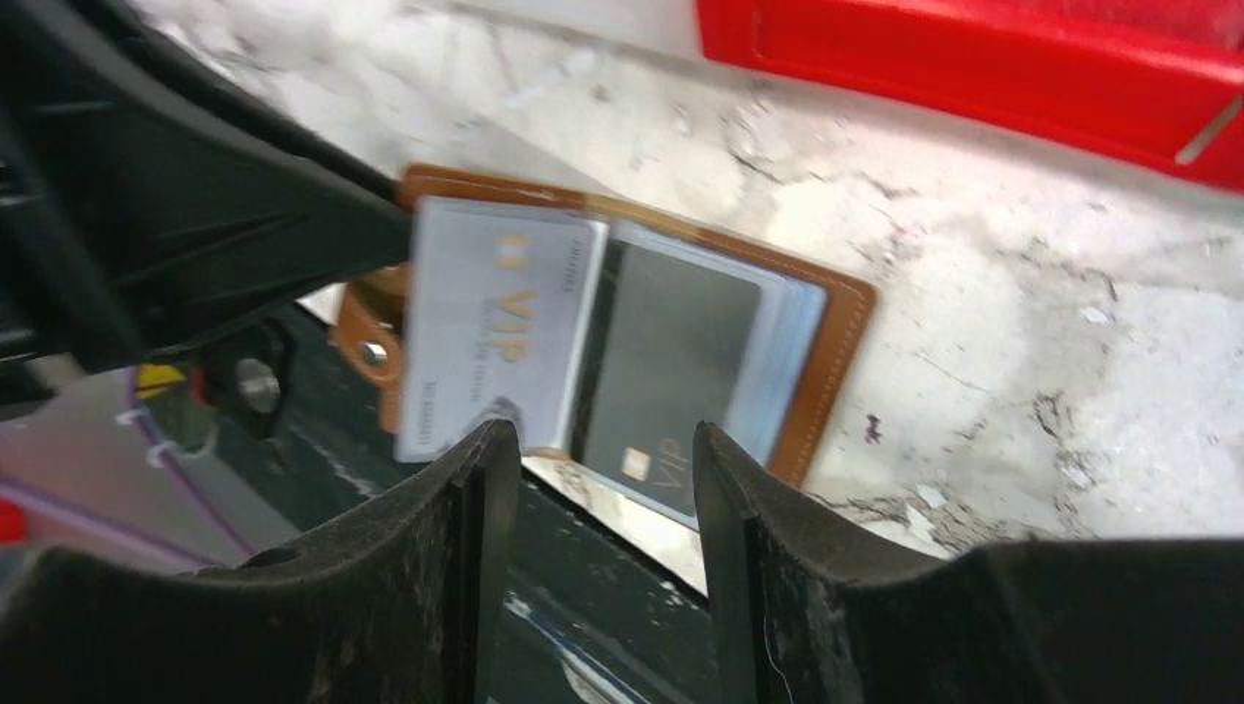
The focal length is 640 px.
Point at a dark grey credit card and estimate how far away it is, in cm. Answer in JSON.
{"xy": [684, 307], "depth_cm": 20.2}
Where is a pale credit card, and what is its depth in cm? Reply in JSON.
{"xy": [506, 257], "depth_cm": 20.2}
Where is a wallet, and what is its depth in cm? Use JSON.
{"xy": [368, 316], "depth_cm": 20.5}
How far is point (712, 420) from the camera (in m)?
0.207
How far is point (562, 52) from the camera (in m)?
0.211
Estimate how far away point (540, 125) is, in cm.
22.2
